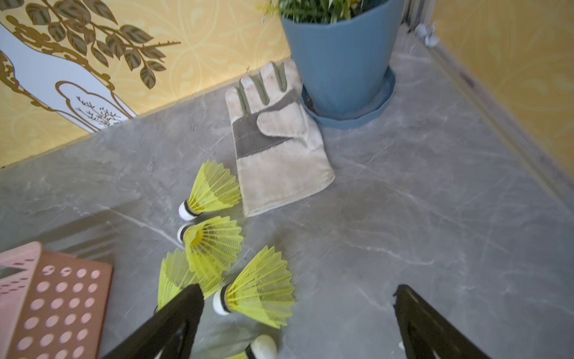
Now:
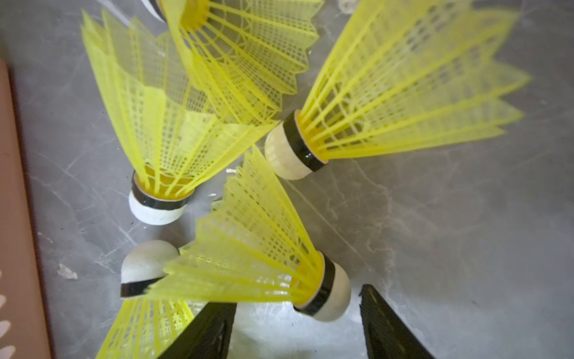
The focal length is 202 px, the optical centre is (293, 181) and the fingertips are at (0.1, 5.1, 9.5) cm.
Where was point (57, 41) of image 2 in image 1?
[136, 252]
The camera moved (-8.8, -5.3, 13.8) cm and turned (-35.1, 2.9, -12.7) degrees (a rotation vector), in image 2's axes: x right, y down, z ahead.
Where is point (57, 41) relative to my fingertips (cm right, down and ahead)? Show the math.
Same point in image 1: (136, 252)
Lens distortion: small
Without the rotation = (136, 252) rotated by (35.1, -2.9, 12.7) degrees = (115, 84)
Parallax in x = 115 − 57 = 58 px
Pixels from centre = 115 − 293 = -178 px
Depth = (focal length × move right − pixels from centre × move ahead) ÷ parallax = (202 × (-8.8) − (-178) × 13.8) ÷ 58 = (-1777.6 − (-2456.4)) ÷ 58 = 678.8 ÷ 58 = 11.7 cm
Right of the camera ≈ -13.7 cm
Down from the camera ≈ -7.5 cm
From the fingertips = (right, down, depth) − fingertips = (-13.7, -7.5, 11.7) − (0.1, 5.1, 9.5) = (-13.8, -12.6, 2.2) cm
Between the fingers? no
